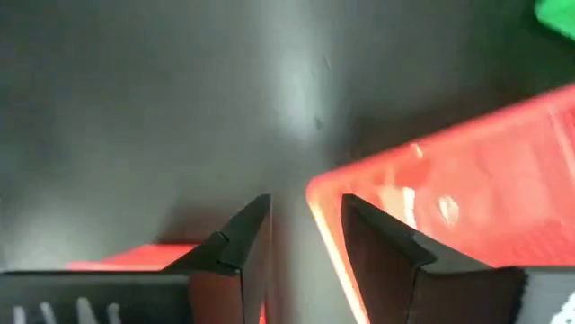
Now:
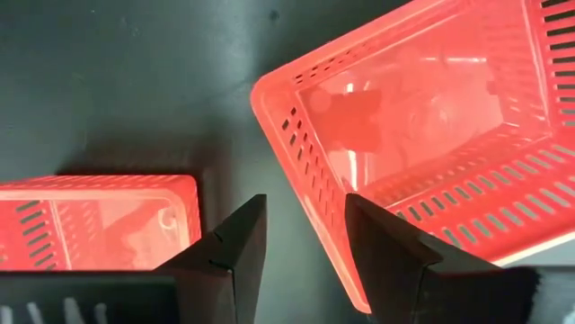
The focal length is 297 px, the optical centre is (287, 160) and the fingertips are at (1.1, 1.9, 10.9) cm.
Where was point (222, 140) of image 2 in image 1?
[282, 226]
